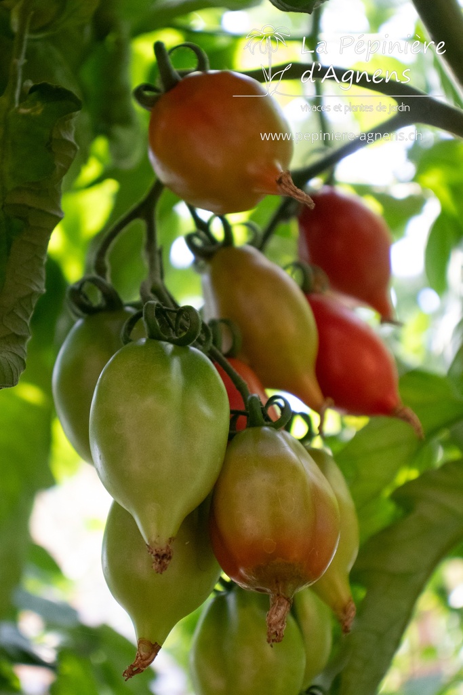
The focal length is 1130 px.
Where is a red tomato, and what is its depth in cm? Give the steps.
Pixel: (218, 141)
Opposite edges: (172, 88), (265, 194)
Size in pixels = √((265 - 172)² + (194 - 88)²) = 141 px
True size ≈ 3.6 cm
Distance from the camera = focal length × true size / size in pixels = 1130 × 3.6 / 141 = 28.9 cm
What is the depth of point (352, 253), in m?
0.37
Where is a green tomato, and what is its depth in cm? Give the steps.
Pixel: (158, 434)
Opposite edges: (158, 341), (158, 570)
Size in pixels = 570 - 341 = 229 px
True size ≈ 5.1 cm
Distance from the camera = focal length × true size / size in pixels = 1130 × 5.1 / 229 = 25.2 cm
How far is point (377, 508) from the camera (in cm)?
39.2
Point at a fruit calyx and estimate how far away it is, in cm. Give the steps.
Pixel: (168, 73)
Opposite edges: (137, 102), (198, 46)
Size in pixels = √((198 - 137)² + (102 - 46)²) = 83 px
True size ≈ 2.3 cm
Distance from the camera = focal length × true size / size in pixels = 1130 × 2.3 / 83 = 31.3 cm
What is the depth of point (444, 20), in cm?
29.4
